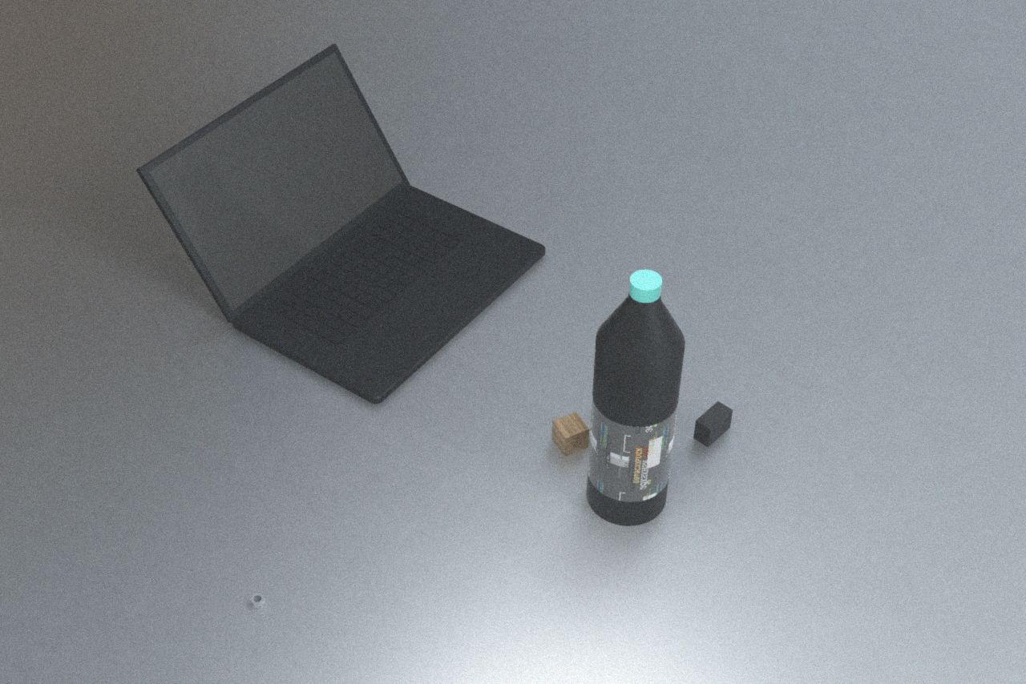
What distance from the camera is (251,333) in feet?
5.522

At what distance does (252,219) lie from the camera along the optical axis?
172.5cm

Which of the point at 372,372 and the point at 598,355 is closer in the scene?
the point at 598,355

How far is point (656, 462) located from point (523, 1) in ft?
3.731

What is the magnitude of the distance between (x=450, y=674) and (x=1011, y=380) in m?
0.777

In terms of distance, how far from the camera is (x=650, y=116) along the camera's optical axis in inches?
80.77

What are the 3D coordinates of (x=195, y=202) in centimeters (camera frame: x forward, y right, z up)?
(166.9, -38.8, 17.1)

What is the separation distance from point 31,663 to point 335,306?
574mm

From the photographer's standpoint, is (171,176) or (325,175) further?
(325,175)

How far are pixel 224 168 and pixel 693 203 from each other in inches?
25.14

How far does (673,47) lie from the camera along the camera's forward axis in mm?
2196

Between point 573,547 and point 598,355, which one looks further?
point 573,547

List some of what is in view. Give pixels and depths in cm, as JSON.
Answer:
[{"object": "nut", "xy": [256, 597], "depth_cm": 140.1}]

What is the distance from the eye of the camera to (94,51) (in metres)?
2.180

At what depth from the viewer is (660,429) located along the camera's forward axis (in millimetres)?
1382

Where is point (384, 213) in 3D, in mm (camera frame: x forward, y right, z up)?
(1856, -174, 174)

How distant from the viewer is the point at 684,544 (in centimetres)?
145.8

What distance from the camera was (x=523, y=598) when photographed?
4.610 feet
